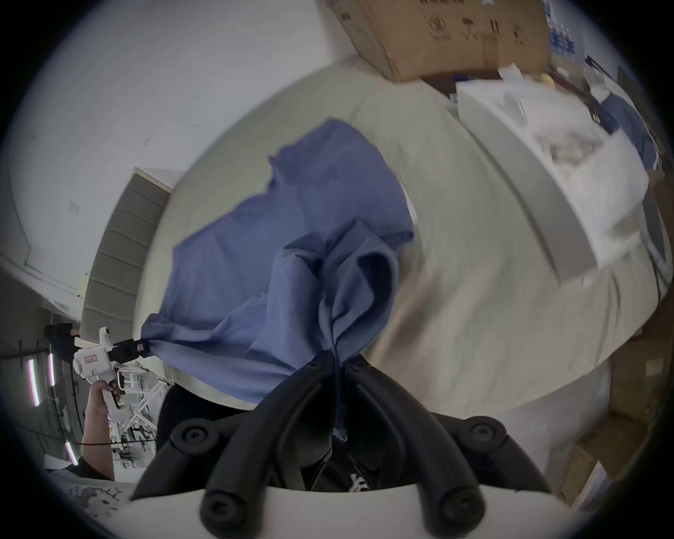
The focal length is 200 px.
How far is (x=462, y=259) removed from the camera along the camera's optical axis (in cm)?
16.8

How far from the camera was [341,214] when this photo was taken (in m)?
0.240

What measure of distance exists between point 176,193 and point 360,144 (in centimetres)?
120.5

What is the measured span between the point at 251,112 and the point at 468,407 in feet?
4.056

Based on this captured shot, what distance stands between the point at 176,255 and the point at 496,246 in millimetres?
689

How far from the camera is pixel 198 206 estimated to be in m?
0.515

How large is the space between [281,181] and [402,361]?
1.036ft

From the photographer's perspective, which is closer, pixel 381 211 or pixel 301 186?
pixel 381 211

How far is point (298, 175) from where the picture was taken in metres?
0.300

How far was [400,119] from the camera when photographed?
10.40 inches

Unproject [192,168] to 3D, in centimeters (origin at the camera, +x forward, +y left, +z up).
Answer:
(89.6, 86.6, 60.6)

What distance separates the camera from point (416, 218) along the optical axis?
0.204 m

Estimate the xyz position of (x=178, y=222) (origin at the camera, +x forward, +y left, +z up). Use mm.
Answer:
(599, 607, 183)

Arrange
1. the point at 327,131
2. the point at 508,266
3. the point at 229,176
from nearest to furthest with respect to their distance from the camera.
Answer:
1. the point at 508,266
2. the point at 327,131
3. the point at 229,176

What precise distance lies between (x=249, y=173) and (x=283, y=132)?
0.451 feet

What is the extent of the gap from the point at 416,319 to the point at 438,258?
0.063 metres

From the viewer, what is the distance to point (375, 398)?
0.063 m

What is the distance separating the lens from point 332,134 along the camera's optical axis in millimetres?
303

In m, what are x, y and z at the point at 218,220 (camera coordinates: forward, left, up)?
(0.383, 0.260, 0.108)

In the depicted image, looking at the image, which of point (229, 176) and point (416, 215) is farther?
point (229, 176)

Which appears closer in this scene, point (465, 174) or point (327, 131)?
point (465, 174)

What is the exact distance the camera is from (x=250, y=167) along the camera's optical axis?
42.1 centimetres

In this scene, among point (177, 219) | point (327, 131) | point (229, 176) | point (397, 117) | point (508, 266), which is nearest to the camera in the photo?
point (508, 266)
